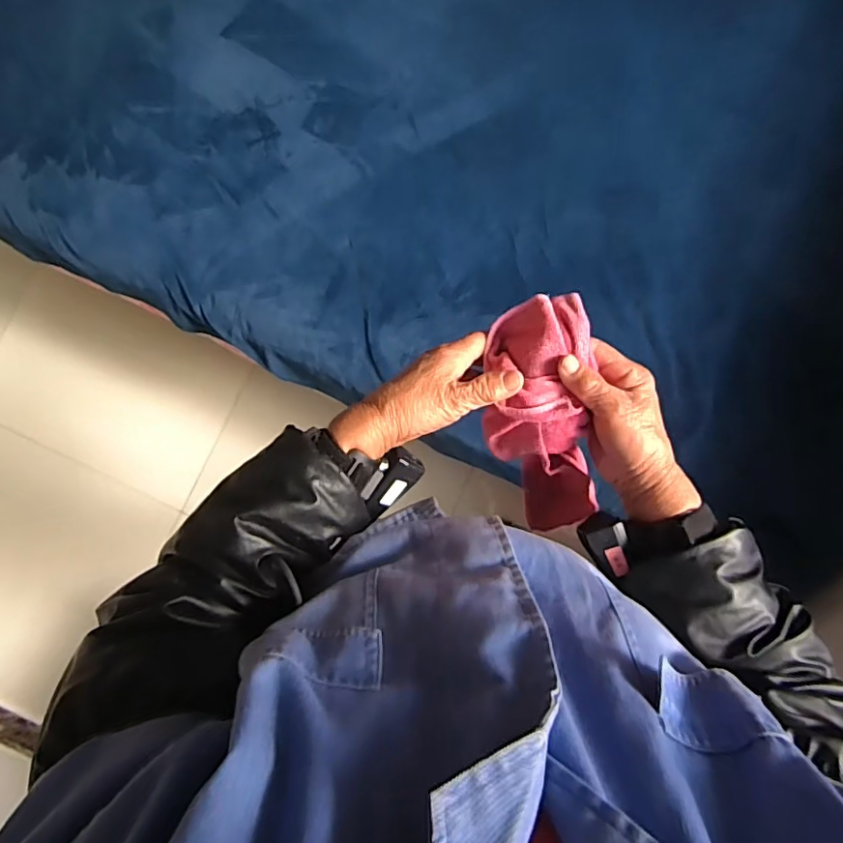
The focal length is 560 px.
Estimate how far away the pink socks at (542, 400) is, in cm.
50.5
